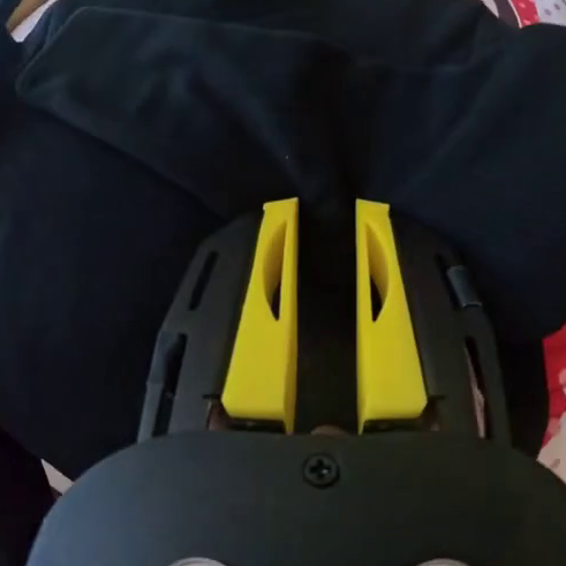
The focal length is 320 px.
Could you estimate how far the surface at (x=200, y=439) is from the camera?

It's about 5.5 centimeters away.

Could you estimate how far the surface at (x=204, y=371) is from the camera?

It's about 7.3 centimeters away.

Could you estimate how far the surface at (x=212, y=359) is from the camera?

It's about 7.5 centimeters away.

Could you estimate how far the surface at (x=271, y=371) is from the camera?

It's about 7.1 centimeters away.

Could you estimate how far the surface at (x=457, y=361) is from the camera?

It's about 6.8 centimeters away.

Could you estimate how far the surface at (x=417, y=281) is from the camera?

It's about 8.5 centimeters away.

